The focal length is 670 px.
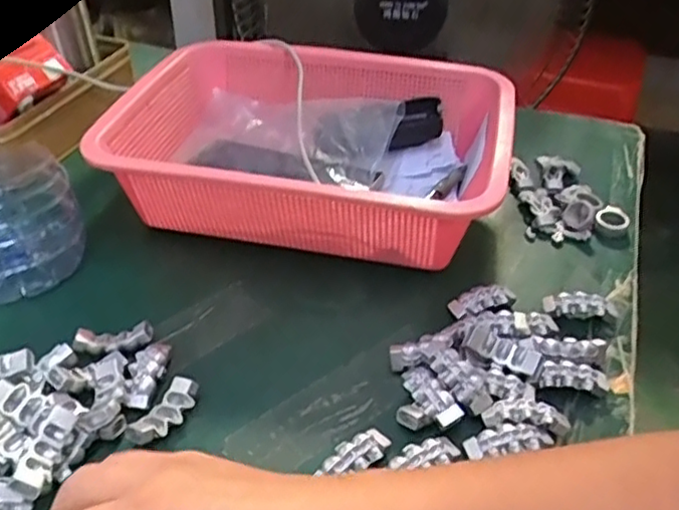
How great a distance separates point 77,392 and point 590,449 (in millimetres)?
282

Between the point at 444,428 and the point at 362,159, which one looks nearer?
the point at 444,428

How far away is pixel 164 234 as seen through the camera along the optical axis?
52.7 cm

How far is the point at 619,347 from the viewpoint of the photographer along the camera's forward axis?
17.24 inches

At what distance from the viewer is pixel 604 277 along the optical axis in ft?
1.586

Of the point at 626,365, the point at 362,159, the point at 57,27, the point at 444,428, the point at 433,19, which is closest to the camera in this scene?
the point at 444,428

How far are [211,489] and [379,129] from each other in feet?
1.146

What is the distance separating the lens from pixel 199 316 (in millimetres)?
454

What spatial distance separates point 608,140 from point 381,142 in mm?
255

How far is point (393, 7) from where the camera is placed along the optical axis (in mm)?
677

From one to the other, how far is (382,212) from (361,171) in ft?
0.302

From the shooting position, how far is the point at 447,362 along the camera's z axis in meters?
0.391

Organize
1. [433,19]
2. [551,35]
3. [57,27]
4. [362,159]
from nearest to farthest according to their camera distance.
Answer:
[362,159]
[57,27]
[433,19]
[551,35]

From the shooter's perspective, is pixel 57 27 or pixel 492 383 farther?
pixel 57 27

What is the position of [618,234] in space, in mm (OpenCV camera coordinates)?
(218, -16, 522)

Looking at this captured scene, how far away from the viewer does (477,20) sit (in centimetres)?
88.3

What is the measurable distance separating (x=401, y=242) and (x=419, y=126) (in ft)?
0.492

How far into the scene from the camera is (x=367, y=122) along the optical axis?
1.751 ft

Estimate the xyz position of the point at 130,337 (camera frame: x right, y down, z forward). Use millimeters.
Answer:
(-133, 53, 423)

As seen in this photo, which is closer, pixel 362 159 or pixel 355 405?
pixel 355 405

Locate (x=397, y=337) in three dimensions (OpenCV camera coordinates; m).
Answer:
(0.038, 0.055, 0.439)

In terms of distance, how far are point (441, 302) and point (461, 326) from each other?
33 mm

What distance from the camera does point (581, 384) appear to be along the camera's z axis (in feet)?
1.302
